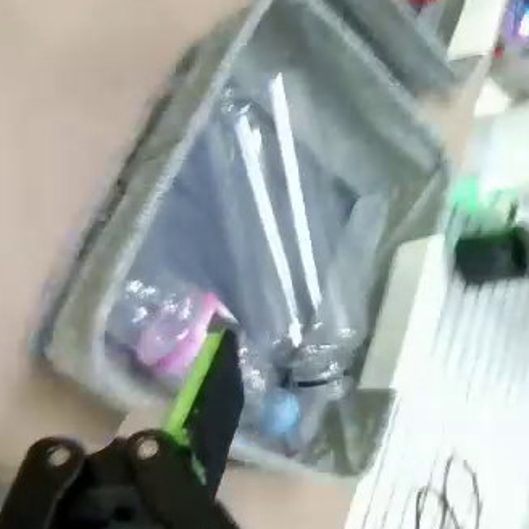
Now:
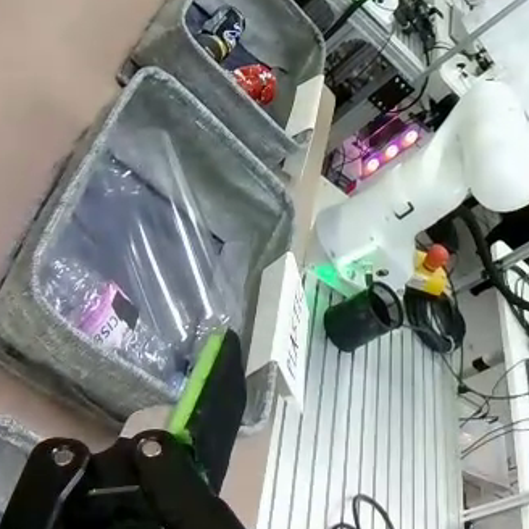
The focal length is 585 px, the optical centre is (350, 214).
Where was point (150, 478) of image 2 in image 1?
on the gripper
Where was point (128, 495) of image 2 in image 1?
on the gripper
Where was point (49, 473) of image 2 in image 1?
on the gripper
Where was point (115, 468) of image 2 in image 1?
on the gripper
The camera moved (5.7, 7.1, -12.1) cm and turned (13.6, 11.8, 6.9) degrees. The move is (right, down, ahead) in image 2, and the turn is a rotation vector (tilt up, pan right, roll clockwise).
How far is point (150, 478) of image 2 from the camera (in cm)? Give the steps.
Same point in image 1: it moves with the camera, so can't triangulate
Depth ≈ 8.4 cm
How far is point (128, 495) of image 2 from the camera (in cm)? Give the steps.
Same point in image 1: it moves with the camera, so can't triangulate
Depth ≈ 8.6 cm
